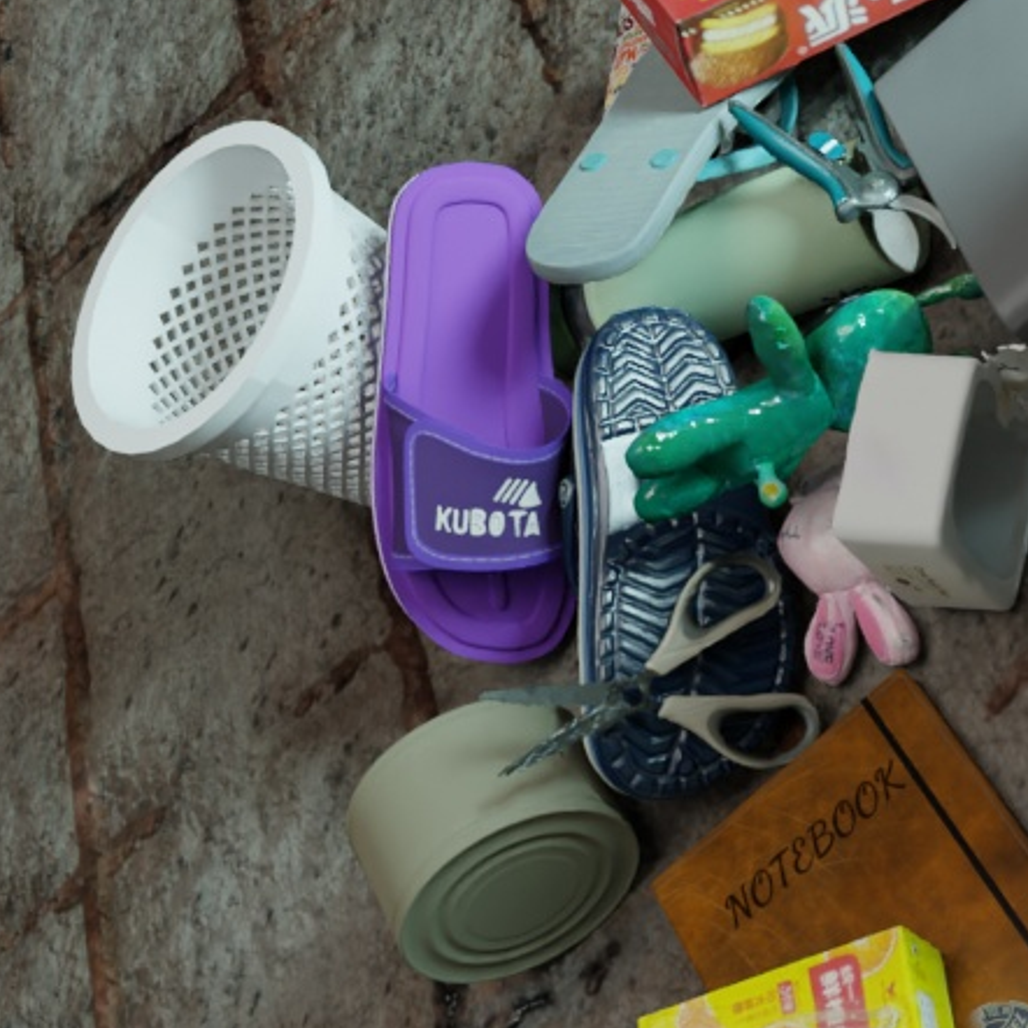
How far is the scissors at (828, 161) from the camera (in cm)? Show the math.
Edges: (840, 43), (945, 235)
Physical size across the line of sight: about 10.8 cm
Size in the image = sqrt((945 - 840)^2 + (235 - 43)^2) = 219 px
Focal length: about 2130 px
Distance from the camera = focal length * physical size / size in the image = 2130 * 10.8 / 219 = 105.0 cm
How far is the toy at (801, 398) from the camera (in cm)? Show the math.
Edges: (635, 511), (980, 288)
Physical size across the line of sight: about 19.4 cm
Size in the image = sqrt((980 - 635)^2 + (511 - 288)^2) = 411 px
Distance from the camera = focal length * physical size / size in the image = 2130 * 19.4 / 411 = 100.5 cm
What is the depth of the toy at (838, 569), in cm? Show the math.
Edges: (807, 490), (898, 667)
Physical size across the line of sight: about 9.6 cm
Size in the image = sqrt((898 - 807)^2 + (667 - 490)^2) = 199 px
Distance from the camera = focal length * physical size / size in the image = 2130 * 9.6 / 199 = 102.8 cm
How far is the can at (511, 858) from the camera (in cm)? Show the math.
Edges: (419, 727), (555, 959)
Physical size across the line of sight: about 13.2 cm
Size in the image = sqrt((555 - 419)^2 + (959 - 727)^2) = 269 px
Distance from the camera = focal length * physical size / size in the image = 2130 * 13.2 / 269 = 104.5 cm
